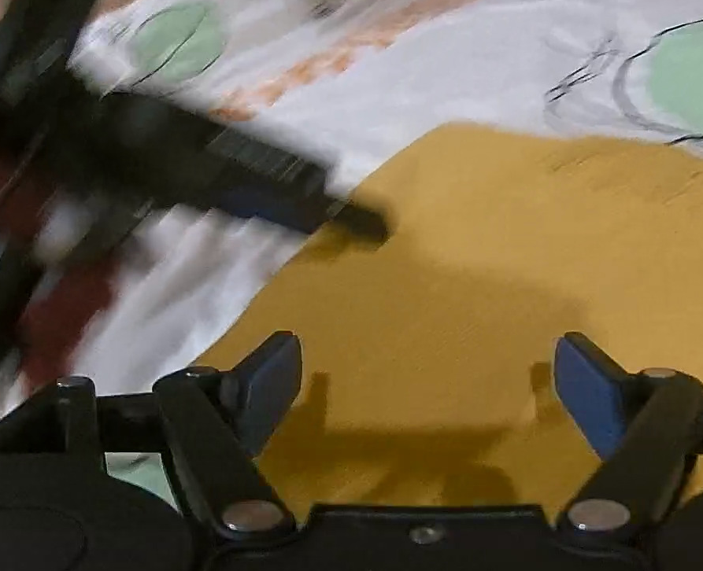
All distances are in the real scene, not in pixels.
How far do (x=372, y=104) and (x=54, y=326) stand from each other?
0.342 meters

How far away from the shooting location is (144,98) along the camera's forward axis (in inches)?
6.58

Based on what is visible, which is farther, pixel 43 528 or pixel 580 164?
pixel 580 164

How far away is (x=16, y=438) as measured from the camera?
79 millimetres

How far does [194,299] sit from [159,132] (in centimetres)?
15.1

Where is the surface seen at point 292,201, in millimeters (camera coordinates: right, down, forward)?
(-20, -27, 192)

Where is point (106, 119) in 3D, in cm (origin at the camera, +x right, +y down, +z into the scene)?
(-7.7, -4.8, 16.5)

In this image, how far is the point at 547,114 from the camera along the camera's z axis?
37.7 centimetres

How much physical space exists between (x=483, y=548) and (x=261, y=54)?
696mm

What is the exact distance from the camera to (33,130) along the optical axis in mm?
160

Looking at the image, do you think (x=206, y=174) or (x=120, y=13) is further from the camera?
(x=120, y=13)

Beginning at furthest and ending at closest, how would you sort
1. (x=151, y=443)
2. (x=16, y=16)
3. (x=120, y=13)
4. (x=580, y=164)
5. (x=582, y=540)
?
(x=120, y=13), (x=580, y=164), (x=16, y=16), (x=151, y=443), (x=582, y=540)

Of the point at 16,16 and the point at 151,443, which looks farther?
the point at 16,16

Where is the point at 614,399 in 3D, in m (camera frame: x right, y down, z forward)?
(0.047, 0.022, 0.098)

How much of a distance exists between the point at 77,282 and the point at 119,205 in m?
0.031

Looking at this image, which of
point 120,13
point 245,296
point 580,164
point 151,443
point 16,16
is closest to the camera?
point 151,443

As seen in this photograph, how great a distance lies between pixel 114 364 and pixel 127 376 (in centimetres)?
1.5

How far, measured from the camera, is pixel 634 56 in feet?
1.370

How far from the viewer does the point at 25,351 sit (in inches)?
7.06

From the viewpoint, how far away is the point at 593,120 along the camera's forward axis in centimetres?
35.7

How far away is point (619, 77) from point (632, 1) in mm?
193

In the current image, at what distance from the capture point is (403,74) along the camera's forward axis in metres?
0.496

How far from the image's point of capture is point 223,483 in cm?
6.8
